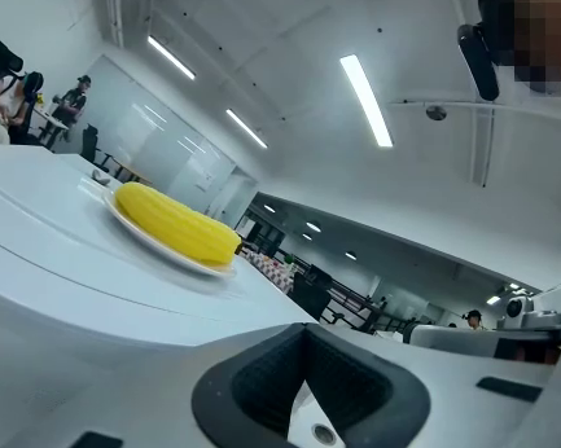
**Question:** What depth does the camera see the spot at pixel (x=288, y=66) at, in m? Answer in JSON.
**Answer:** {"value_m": 3.02}

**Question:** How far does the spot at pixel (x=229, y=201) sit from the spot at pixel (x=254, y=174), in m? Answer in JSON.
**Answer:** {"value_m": 1.08}

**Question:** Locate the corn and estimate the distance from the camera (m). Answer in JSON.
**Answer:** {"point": [175, 225], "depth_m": 0.19}

